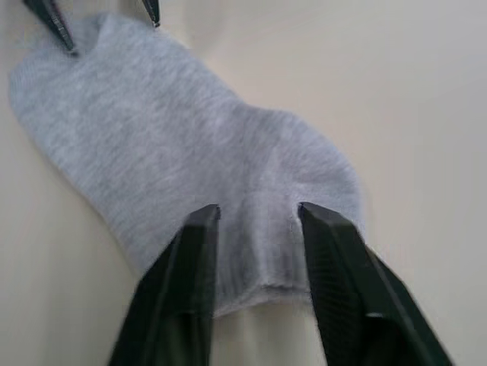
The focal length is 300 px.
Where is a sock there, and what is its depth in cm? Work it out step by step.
Position in the image: (189, 159)
Edge pixels: (125, 252), (227, 88)
Apparent span = sqrt((227 - 125)^2 + (252 - 88)^2) = 193 px
Real span ≈ 8.8 cm
Distance from the camera = focal length * real span / apparent span = 300 * 8.8 / 193 = 13.7 cm
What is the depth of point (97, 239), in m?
0.128
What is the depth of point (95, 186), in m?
0.134
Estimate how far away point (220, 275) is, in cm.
9.8
